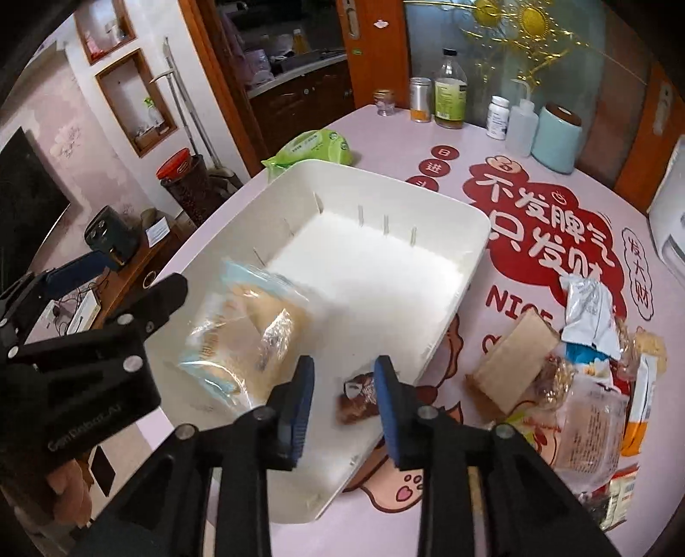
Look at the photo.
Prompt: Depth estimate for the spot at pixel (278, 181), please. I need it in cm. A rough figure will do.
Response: 29 cm

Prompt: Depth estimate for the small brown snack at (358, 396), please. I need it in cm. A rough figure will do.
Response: 22 cm

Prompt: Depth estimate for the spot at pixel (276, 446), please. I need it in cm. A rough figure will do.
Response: 7 cm

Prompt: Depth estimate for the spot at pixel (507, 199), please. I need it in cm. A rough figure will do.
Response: 34 cm

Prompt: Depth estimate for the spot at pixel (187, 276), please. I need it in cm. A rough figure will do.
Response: 24 cm

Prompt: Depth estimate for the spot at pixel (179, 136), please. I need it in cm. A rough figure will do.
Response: 105 cm

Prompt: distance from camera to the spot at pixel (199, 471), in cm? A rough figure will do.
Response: 5 cm

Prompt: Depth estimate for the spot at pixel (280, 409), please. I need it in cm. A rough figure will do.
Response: 8 cm

